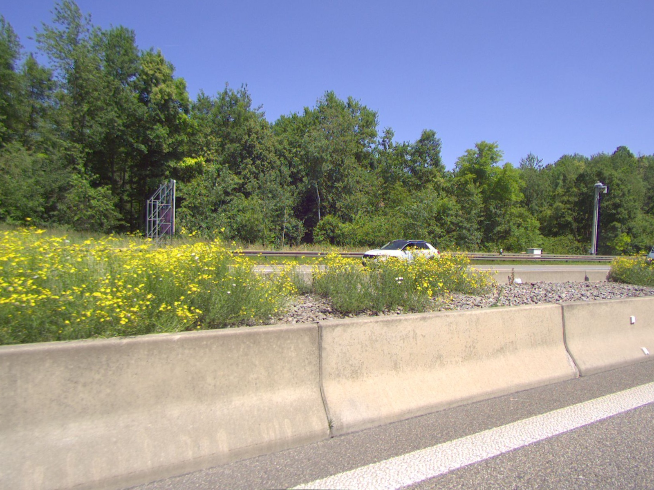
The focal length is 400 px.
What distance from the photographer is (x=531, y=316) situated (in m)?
4.82

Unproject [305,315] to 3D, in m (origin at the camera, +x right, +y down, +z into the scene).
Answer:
(-0.24, 0.71, 4.24)

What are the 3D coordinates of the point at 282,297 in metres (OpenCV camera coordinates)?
(-0.45, 0.51, 3.99)

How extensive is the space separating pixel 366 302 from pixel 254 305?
1650 mm

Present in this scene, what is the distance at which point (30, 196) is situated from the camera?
27508mm

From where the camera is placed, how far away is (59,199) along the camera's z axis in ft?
97.6

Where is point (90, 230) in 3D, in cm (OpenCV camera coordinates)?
(-1608, -98, 2660)

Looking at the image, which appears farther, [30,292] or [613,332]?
[613,332]

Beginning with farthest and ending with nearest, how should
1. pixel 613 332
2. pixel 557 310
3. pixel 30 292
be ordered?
pixel 613 332 > pixel 557 310 > pixel 30 292

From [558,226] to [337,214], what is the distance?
117 feet

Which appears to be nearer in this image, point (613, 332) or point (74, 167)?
point (613, 332)

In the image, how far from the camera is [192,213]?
3516 centimetres

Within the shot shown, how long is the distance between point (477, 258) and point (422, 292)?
29498 mm

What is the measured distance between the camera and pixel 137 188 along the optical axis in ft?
126

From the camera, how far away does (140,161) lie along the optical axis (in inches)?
1381

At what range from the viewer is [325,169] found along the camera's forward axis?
4068 centimetres

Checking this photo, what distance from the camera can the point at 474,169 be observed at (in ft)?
168

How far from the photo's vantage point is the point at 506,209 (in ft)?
171

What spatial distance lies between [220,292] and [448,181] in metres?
49.8

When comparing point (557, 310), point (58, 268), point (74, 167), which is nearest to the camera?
point (58, 268)

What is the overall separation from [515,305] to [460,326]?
1684 mm

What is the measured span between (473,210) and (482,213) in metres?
5.56
